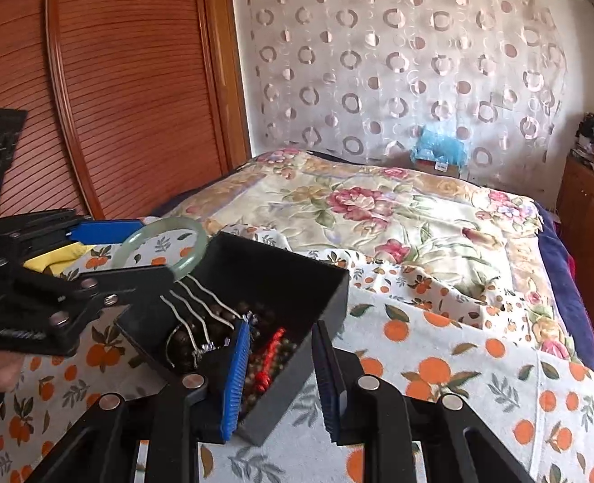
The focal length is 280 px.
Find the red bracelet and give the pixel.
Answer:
[271, 356]

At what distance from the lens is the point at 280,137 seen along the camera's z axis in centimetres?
218.1

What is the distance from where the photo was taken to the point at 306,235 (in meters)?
0.85

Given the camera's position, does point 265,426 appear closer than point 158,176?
Yes

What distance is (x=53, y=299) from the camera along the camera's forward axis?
0.282ft

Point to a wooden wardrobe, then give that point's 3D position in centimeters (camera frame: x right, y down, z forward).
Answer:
(101, 91), at (-64.0, -52.2, 66.3)

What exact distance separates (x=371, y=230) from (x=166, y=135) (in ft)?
2.83

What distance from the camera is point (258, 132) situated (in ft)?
7.32

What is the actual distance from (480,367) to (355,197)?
0.93m

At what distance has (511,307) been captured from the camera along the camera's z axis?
530 mm

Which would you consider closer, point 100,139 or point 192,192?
point 100,139

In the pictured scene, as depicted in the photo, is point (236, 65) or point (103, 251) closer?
point (103, 251)

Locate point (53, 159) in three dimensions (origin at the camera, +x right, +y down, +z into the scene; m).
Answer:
(-0.760, -0.280, 0.604)

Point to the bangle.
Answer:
(162, 245)

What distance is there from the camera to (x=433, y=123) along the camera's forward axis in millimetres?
1619

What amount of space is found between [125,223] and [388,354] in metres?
0.23

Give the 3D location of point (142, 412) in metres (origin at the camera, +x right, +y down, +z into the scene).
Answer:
(-0.043, 0.048, 0.059)

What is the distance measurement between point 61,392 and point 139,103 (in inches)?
39.39

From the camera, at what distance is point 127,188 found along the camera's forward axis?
34.50 inches

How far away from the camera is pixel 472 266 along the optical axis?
68.3 centimetres
